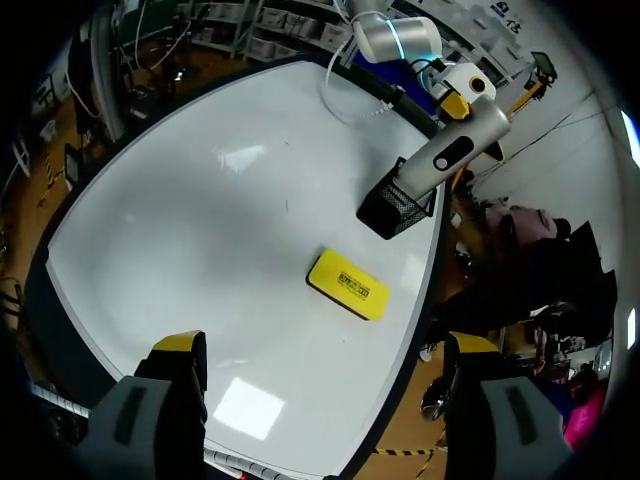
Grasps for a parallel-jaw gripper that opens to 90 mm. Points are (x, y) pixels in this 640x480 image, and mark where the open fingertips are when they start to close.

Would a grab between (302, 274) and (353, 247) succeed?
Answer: No

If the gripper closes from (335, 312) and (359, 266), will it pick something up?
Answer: Yes

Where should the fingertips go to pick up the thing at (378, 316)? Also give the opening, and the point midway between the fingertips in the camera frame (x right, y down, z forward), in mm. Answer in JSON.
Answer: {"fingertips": [[337, 318], [357, 261]], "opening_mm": 86, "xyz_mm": [31, 59, 277]}

